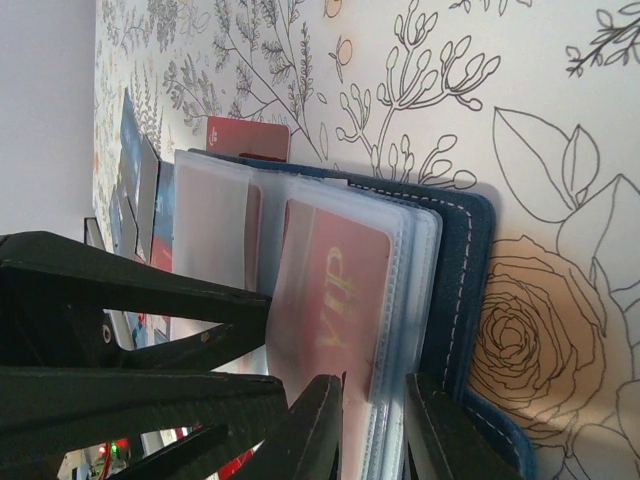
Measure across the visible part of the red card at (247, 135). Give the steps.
Physical span ≈ 1.4 cm
Edge pixels: (245, 155), (249, 121)
Span in pixels = √((249 − 245)² + (155 − 121)²) = 34 px
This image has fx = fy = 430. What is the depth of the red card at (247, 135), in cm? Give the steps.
Depth = focal length × physical span ÷ span in pixels = 430 × 1.4 ÷ 34 = 17.7 cm
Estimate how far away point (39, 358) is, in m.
0.129
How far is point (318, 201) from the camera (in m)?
0.116
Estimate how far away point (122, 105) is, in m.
0.386
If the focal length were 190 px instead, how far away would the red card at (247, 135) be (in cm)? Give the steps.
Depth = focal length × physical span ÷ span in pixels = 190 × 1.4 ÷ 34 = 7.8 cm
